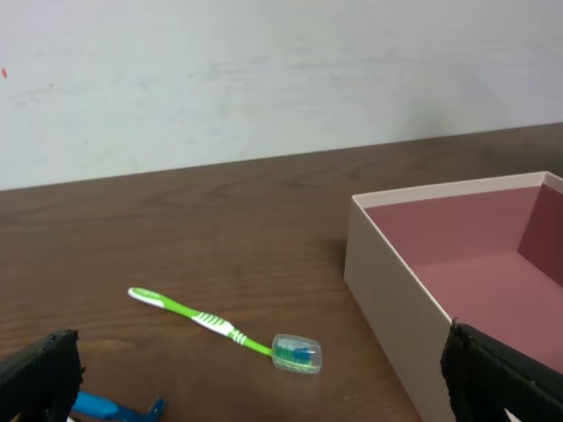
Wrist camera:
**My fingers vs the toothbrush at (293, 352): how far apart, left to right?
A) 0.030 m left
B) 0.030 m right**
B

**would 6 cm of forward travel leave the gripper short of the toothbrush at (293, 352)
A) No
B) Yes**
B

